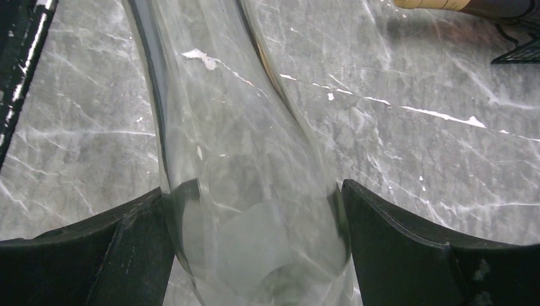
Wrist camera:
**Question:** Left/right offset of the bottle at (516, 13) with respect to the end effector in cm?
**Answer:** Right: 24.0 cm.

**Question:** Camera-to-bottle at (516, 13) range in cm?
**Answer:** 26.7 cm.

